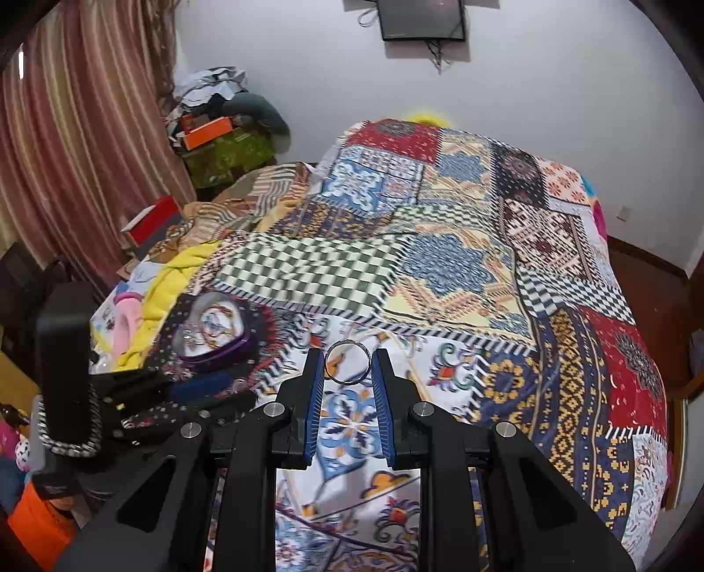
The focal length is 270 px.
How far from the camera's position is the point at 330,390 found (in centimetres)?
24.9

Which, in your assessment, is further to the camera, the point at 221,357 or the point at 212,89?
the point at 212,89

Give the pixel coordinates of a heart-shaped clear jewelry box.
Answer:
[215,330]

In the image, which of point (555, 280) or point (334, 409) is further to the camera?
point (555, 280)

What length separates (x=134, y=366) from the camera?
15.44 inches

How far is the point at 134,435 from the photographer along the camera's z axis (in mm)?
102

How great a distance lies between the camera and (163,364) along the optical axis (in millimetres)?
323

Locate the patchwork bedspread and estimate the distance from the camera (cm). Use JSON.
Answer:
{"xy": [461, 272], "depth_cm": 32.1}

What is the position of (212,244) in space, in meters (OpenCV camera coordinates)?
(-0.277, -0.098, 0.527)

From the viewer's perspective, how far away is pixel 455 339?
0.237 meters

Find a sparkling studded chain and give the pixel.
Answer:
[72, 447]

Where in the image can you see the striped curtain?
(79,131)

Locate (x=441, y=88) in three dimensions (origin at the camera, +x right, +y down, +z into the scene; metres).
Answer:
(0.480, -0.986, 0.990)

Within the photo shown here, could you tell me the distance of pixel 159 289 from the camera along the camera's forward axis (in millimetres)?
464

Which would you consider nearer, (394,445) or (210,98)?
(394,445)

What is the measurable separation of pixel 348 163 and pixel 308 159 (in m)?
1.224

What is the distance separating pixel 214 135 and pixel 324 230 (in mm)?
1208

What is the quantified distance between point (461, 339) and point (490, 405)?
0.229 ft

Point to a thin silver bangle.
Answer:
(331, 374)

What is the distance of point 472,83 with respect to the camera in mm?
897

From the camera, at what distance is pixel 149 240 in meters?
0.948

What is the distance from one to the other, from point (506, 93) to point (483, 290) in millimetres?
1241
